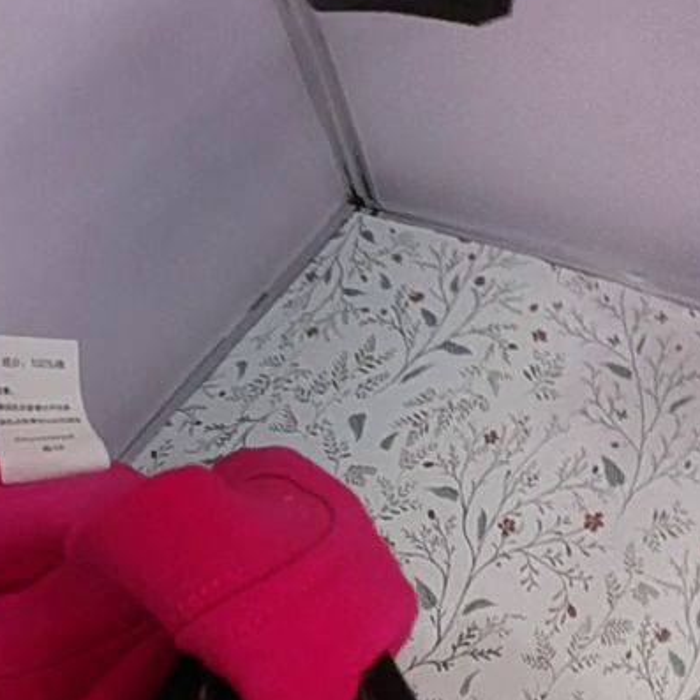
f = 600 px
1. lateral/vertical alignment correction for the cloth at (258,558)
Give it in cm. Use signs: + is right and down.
-0.4, -2.5
